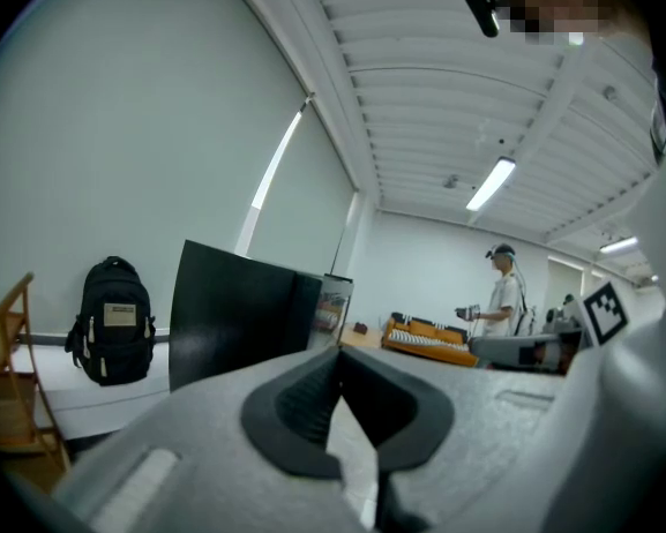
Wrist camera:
[INFO] measured distance the surface at (328, 202) to the surface at (442, 172): 1.7 metres
[INFO] farther-by the surface at (423, 209) vs the surface at (284, 242): 1.5 metres
[INFO] point-to-point distance the surface at (284, 242)–the surface at (489, 273): 3.5 metres
[INFO] depth order the surface at (442, 172) vs the surface at (178, 205) - farther: the surface at (442, 172)
[INFO] deeper of the surface at (489, 273) and the surface at (383, 132): the surface at (489, 273)
[INFO] the surface at (383, 132) to the surface at (178, 205) straight line: 2.2 metres
